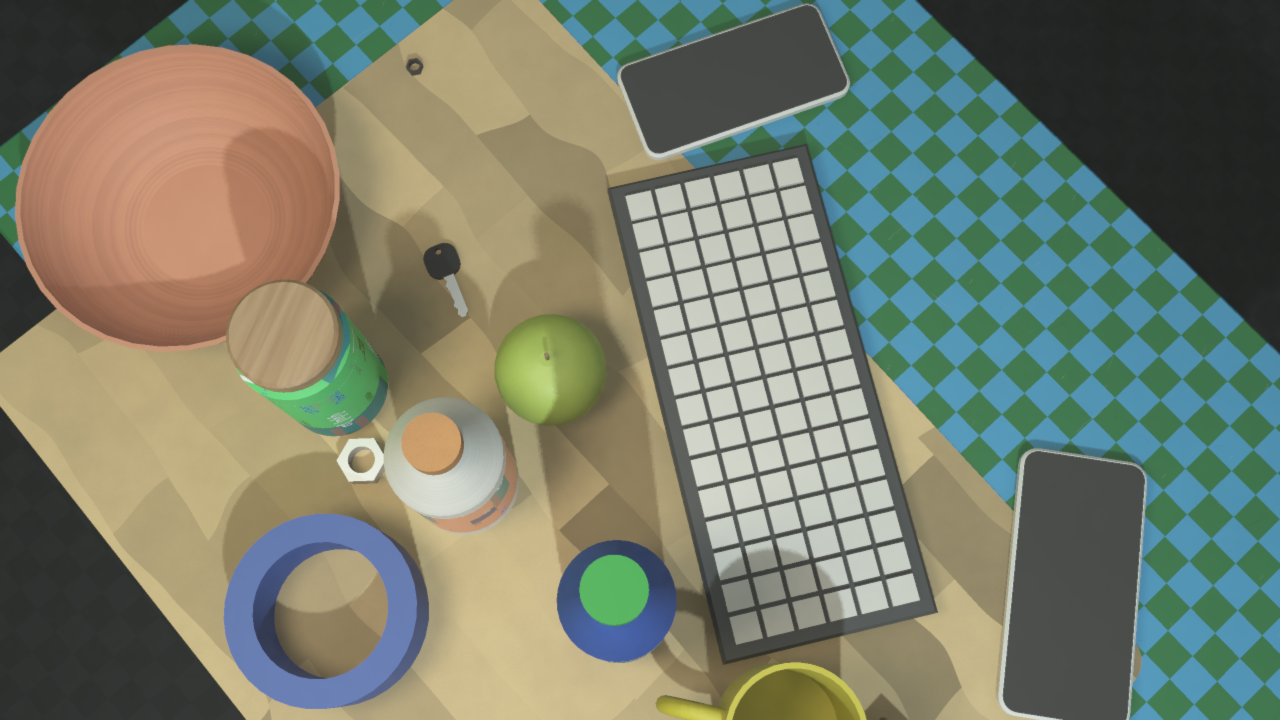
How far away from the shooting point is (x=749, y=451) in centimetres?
83.0

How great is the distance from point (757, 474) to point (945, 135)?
256 mm

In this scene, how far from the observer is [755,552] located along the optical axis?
814 mm

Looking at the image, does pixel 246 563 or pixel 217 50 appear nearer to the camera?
pixel 246 563

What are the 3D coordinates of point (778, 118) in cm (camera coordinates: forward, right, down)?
(88.8, 8.9, -15.5)

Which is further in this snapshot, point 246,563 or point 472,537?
point 472,537

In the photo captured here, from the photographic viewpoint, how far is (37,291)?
169.8cm

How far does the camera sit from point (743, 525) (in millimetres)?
818

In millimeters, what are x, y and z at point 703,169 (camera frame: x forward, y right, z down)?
(870, 40, -120)

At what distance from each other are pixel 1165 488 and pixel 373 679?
48.5 cm

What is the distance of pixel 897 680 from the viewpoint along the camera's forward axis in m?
0.815

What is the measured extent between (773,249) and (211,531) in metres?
0.383

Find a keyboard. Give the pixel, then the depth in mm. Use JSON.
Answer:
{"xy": [769, 405], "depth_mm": 837}

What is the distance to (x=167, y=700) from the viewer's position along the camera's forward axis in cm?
159.2

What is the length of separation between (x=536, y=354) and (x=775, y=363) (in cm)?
14.9

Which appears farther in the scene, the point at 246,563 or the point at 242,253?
the point at 242,253

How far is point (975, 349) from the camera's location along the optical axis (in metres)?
0.860

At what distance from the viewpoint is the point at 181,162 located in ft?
2.882
